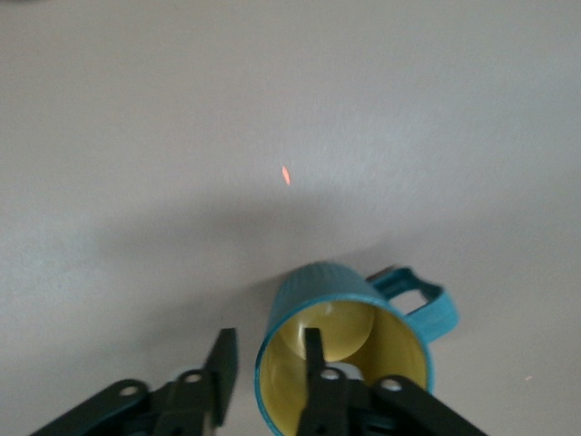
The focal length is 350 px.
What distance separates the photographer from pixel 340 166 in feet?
0.777

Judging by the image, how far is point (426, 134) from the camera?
0.769 feet

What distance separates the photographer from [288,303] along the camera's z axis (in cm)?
18.0

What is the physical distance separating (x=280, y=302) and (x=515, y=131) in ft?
0.629

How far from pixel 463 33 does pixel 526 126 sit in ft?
0.246

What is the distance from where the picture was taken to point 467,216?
9.41 inches

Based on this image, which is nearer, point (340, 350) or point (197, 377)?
point (197, 377)

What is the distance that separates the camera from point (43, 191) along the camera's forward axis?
24.0cm

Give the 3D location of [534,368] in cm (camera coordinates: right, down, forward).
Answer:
(17.2, 10.6, 24.8)

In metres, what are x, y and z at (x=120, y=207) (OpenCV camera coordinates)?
(-0.119, -0.008, 0.241)

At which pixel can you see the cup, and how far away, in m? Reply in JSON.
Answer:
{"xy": [309, 291], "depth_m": 0.179}

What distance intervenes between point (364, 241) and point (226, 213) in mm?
96

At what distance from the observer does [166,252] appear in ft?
0.797

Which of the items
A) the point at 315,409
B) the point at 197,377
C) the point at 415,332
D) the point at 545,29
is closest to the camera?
the point at 315,409

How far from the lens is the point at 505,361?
24.8cm

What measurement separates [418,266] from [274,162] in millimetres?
122

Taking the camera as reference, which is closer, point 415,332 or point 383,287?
point 415,332

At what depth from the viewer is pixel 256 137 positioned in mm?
236
